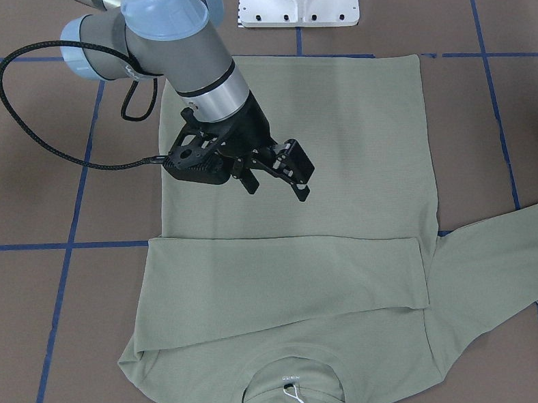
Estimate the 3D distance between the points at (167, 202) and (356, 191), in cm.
33.9
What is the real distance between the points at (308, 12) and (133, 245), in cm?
59.5
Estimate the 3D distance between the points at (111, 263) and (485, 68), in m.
0.825
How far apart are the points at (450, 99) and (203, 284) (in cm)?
59.8
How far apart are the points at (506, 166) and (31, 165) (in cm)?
89.5
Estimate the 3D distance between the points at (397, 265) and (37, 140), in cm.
70.5
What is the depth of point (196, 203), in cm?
85.0
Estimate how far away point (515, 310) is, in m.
0.789
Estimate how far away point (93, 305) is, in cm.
77.3
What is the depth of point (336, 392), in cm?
72.4
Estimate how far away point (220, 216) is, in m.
0.840
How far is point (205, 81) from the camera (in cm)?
51.2
